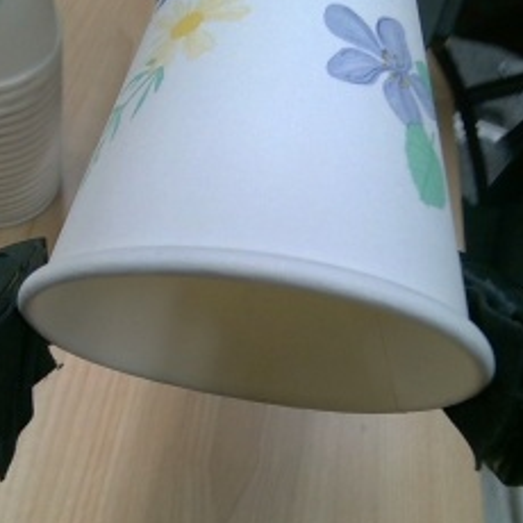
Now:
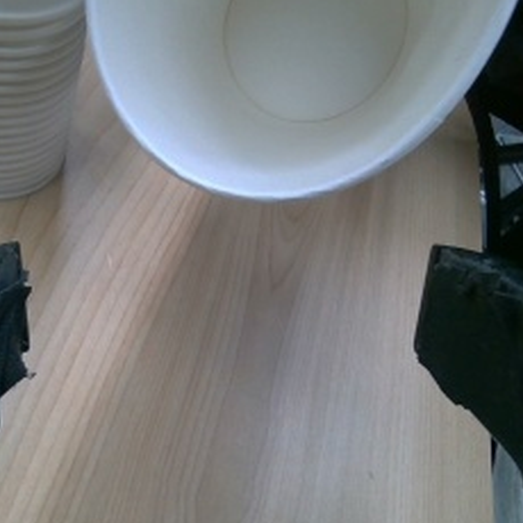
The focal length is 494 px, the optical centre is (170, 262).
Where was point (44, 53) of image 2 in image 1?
[29, 106]
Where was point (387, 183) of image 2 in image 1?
hidden
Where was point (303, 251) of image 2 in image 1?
hidden
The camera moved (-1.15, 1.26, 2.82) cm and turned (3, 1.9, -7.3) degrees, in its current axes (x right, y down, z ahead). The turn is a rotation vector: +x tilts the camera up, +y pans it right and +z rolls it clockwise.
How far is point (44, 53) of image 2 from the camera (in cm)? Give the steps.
In image 1: (29, 106)
Lens distortion: small
Corrected for the turn = (29, 106) rotated by (-3, -1.9, 7.3) degrees = (33, 115)
Parallax in y = 115 − 53 = 62 px
Pixels from centre = 115 − 262 = -147 px
Depth = (focal length × move down − pixels from centre × move ahead) / parallax = (494 × 1.26 − (-147) × 2.82) / 62 = (622.44 − (-414.54)) / 62 = 1036.98 / 62 = 16.7 cm
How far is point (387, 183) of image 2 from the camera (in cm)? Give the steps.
In image 1: hidden, so can't triangulate
Estimated depth ≈ 31.0 cm
